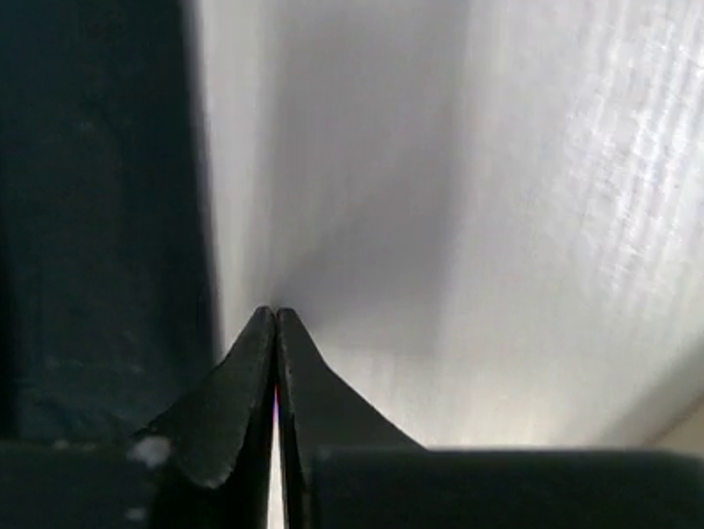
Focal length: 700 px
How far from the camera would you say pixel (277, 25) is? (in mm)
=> 122 mm
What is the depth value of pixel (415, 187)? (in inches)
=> 5.2 in
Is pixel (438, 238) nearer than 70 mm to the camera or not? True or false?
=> False
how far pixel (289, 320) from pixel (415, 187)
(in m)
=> 0.037 m
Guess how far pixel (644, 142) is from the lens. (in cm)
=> 12.3 cm
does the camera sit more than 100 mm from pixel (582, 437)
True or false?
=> True
